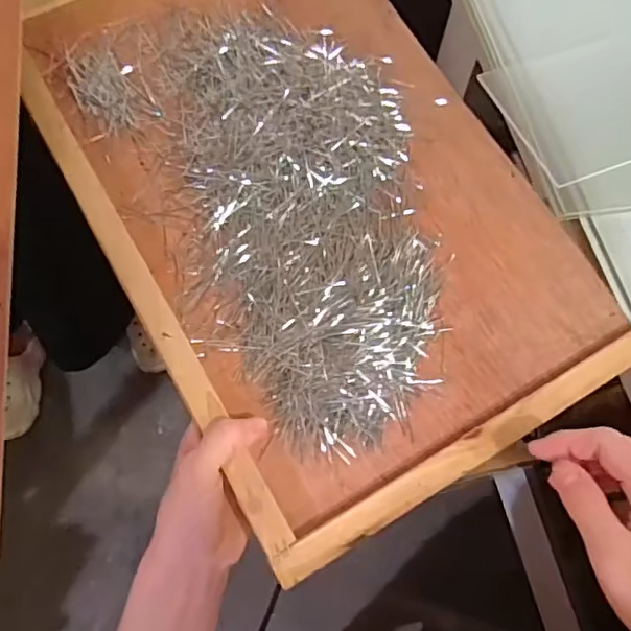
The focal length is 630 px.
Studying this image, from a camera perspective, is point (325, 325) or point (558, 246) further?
point (558, 246)

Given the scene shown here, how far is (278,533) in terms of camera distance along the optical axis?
367 mm

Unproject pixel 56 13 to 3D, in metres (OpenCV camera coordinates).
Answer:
(-0.203, -0.237, 0.494)

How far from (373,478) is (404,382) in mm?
65

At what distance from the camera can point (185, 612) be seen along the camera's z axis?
36.9 cm

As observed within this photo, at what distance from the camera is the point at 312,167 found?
0.46 m

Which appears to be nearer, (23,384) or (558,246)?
(558,246)

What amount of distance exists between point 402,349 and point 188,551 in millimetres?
183

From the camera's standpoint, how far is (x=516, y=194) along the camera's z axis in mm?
476

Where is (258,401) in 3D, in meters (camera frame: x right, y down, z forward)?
(-0.037, 0.056, 0.407)

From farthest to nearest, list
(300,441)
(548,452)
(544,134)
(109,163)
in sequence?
(544,134)
(109,163)
(300,441)
(548,452)

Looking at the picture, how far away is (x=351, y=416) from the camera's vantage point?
40.3 cm

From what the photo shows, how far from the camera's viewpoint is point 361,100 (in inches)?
18.79

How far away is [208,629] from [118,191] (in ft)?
0.98

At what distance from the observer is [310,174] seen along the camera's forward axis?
1.500ft

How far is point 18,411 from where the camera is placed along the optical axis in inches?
48.77

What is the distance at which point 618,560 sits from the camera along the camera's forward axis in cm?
30.6

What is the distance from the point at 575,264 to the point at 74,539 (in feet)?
3.30

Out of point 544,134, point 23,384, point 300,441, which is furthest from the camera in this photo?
point 23,384

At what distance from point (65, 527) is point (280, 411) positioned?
90.8cm

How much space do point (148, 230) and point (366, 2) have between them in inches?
10.70

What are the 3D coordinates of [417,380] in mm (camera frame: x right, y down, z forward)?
(68, 44, 417)

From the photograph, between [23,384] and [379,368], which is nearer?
[379,368]
